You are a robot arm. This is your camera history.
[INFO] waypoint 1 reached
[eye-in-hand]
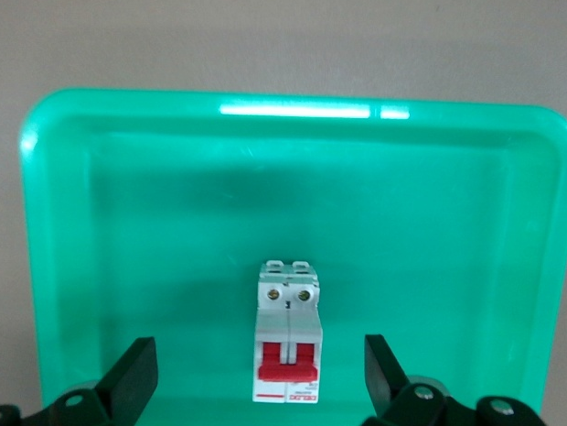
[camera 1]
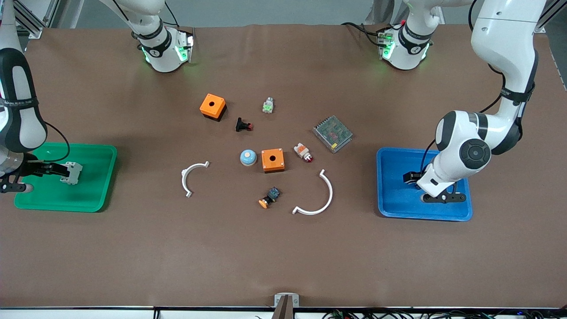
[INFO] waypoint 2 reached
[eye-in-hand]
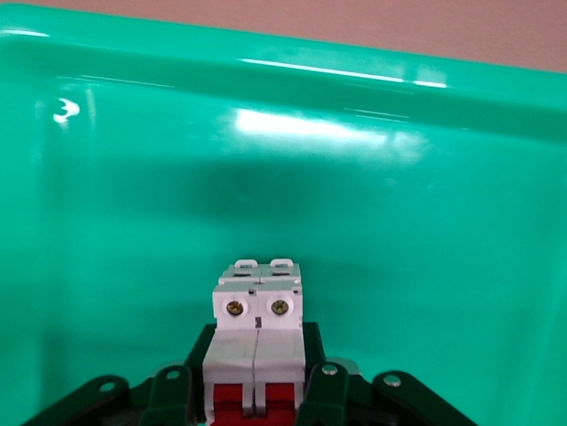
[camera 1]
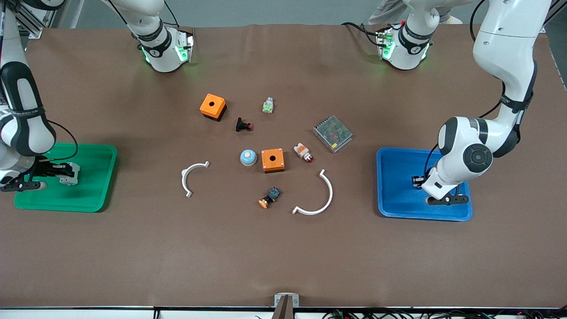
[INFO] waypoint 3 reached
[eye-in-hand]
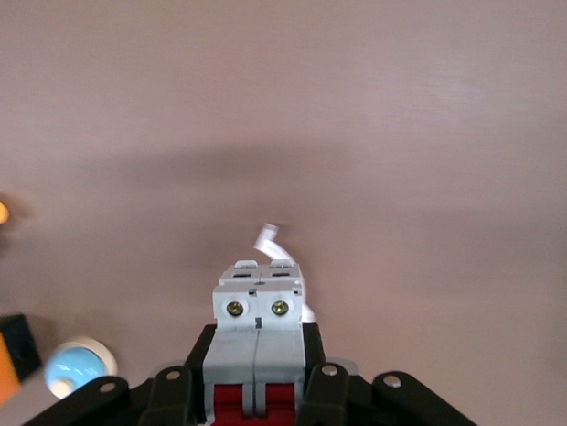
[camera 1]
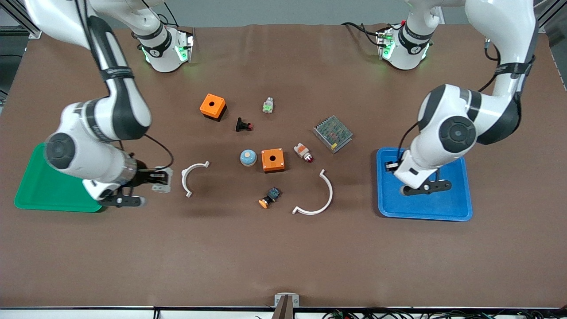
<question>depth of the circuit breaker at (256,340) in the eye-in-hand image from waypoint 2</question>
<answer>0.136 m</answer>
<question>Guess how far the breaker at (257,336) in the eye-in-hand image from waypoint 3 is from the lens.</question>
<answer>0.140 m</answer>
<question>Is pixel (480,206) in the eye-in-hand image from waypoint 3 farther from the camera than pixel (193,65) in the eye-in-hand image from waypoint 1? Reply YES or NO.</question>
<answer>YES</answer>
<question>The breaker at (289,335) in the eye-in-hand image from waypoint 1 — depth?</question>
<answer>0.187 m</answer>
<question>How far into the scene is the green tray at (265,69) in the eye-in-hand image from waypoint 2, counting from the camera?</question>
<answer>0.152 m</answer>
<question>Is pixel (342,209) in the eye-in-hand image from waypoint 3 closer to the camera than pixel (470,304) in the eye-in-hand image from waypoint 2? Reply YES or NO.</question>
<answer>NO</answer>
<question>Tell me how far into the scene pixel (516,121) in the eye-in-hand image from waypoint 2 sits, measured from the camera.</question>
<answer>0.163 m</answer>
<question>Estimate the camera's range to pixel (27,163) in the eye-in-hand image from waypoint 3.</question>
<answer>0.350 m</answer>
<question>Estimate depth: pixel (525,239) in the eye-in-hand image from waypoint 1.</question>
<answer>0.228 m</answer>
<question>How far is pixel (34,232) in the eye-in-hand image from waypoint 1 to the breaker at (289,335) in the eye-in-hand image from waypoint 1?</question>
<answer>0.165 m</answer>
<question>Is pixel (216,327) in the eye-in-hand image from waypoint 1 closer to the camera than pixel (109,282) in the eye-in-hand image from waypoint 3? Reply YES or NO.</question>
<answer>YES</answer>
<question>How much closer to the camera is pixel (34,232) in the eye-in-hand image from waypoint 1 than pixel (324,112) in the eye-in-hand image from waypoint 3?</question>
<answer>0.096 m</answer>
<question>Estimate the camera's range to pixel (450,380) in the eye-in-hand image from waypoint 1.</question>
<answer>0.264 m</answer>
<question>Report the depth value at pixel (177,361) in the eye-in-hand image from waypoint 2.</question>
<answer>0.132 m</answer>
